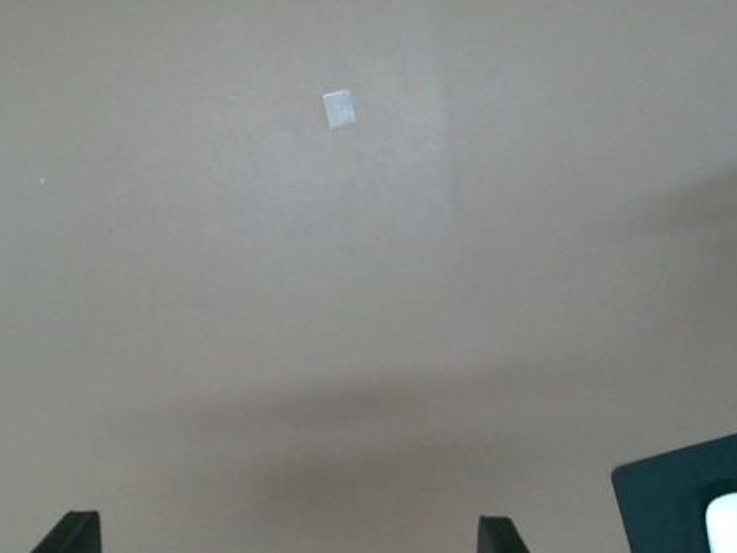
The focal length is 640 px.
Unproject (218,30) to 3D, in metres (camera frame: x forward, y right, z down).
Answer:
(0.563, -0.133, -0.218)

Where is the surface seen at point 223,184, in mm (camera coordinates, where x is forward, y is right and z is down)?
(571, -131, -83)

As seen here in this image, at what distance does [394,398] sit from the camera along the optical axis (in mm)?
584

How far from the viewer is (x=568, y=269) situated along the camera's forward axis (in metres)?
0.580

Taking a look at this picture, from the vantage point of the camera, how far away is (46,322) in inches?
22.62

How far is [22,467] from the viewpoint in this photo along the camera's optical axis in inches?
22.89

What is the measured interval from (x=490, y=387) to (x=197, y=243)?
0.296 meters

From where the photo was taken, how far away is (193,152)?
1.867 feet

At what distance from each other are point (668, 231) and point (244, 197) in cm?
37.8

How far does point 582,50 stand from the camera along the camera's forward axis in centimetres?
56.9

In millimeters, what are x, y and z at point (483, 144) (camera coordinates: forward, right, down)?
(573, 101, -116)

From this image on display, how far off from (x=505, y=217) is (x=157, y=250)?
1.033ft

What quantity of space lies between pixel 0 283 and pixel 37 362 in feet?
0.265

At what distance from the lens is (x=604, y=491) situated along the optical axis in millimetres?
592

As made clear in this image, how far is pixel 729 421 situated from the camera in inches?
23.23

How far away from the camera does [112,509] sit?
0.585 metres

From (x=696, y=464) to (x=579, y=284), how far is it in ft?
0.646

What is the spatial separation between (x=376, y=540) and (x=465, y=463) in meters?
0.111
